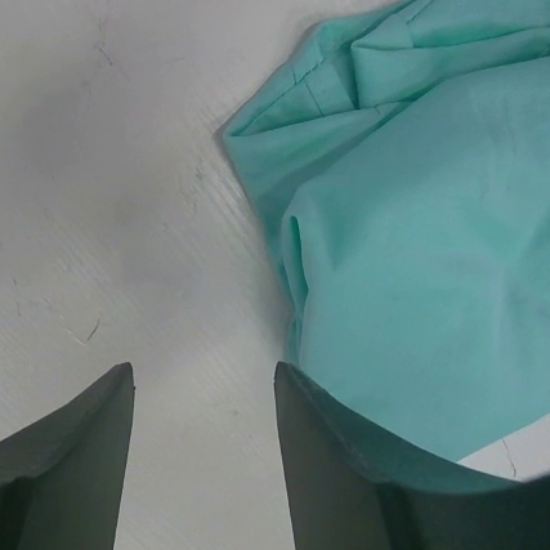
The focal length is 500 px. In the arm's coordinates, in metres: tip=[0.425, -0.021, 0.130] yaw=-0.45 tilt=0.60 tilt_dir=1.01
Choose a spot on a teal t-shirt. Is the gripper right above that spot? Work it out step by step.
Teal t-shirt: at (425, 161)
Spot straight below the gripper: (189, 289)
Gap right in the picture ≈ 0.094 m
Gap up in the picture ≈ 0.062 m
Picture right, in the arm's axes = (cos(yaw), sin(yaw)) = (cos(-0.45), sin(-0.45)) = (0.900, -0.435)
Picture up, in the arm's axes = (-sin(yaw), cos(yaw)) = (0.435, 0.900)
Move = gap right · picture right + gap up · picture up = 0.094 · (0.900, -0.435) + 0.062 · (0.435, 0.900) = (0.112, 0.015) m
Target = tip + move = (0.425, -0.021) + (0.112, 0.015) = (0.537, -0.006) m
Length of the move = √(0.112² + 0.015²) = 0.113 m
Lined up (within 0.02 m)? 0.113 ≥ 0.02, so no
